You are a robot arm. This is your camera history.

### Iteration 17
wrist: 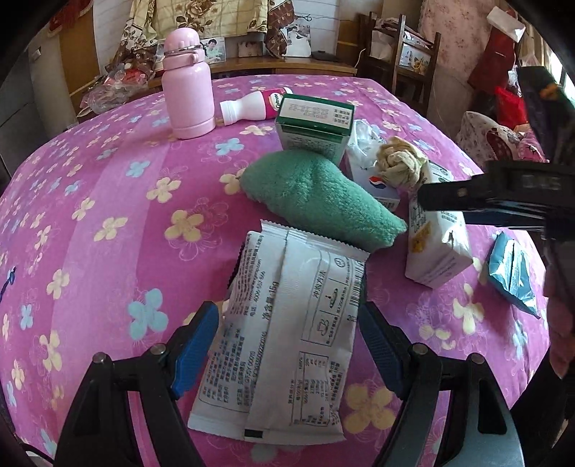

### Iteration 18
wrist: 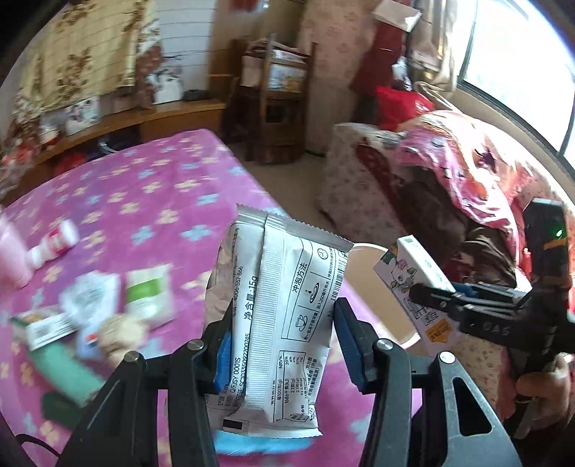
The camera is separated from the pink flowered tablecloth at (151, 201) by 0.360 meters.
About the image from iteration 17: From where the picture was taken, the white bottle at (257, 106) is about 0.270 meters away.
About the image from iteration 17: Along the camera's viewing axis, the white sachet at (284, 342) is 0.107 meters out.
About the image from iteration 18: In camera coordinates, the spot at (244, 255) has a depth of 0.105 meters.
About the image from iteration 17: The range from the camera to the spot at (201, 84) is 0.213 meters.
